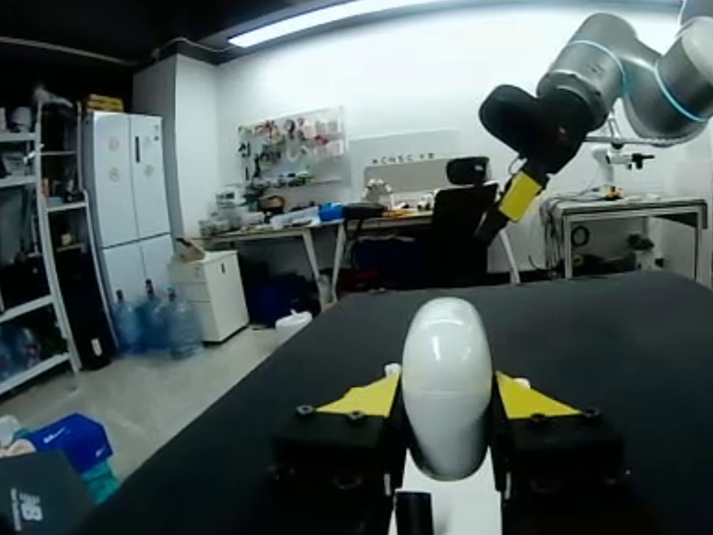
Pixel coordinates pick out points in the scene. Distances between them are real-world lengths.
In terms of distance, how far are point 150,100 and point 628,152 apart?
4.378 meters

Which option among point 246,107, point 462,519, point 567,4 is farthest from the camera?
point 246,107

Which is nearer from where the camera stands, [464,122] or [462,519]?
[462,519]

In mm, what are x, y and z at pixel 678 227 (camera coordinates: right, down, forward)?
(2448, -261, 2236)

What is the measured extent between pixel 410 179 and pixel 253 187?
1551mm

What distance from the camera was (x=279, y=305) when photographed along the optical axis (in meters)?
2.991

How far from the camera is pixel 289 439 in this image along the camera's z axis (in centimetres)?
7.6

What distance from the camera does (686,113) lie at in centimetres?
29.7

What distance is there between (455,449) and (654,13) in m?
3.897

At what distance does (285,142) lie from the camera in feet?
11.410

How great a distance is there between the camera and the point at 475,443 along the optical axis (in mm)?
91

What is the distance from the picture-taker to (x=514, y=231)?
9.632 ft

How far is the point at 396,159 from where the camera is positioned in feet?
10.338

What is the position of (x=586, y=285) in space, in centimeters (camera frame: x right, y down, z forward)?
(41.4, 3.9, 62.1)

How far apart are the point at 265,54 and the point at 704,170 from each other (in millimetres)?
4066

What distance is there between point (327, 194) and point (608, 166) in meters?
2.319

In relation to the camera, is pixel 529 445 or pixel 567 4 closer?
pixel 529 445

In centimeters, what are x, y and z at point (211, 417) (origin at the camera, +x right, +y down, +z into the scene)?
(-17.0, 16.7, 39.5)

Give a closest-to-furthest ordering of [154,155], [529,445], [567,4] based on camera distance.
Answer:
[529,445] < [567,4] < [154,155]

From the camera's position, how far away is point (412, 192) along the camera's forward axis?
3114 millimetres

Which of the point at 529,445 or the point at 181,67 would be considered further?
the point at 181,67

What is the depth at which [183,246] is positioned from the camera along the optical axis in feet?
9.382

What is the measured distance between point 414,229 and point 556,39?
2.013 m
